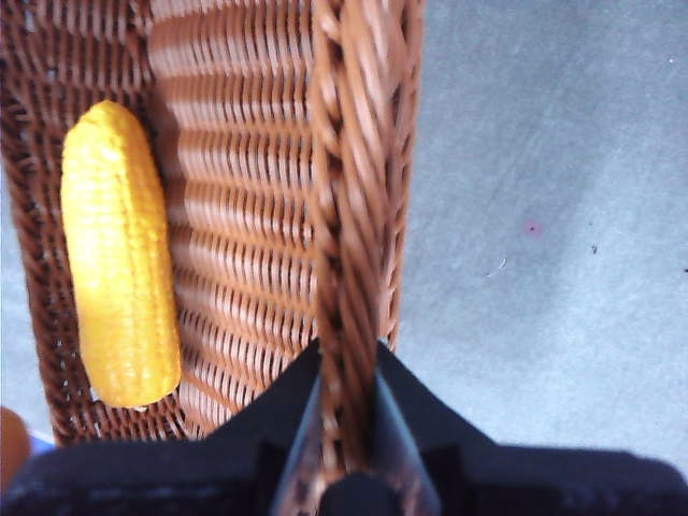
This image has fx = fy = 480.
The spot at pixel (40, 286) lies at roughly 237mm from the camera.
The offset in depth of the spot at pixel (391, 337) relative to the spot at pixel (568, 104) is -108mm.
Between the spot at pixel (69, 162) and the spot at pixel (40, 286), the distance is 68mm.
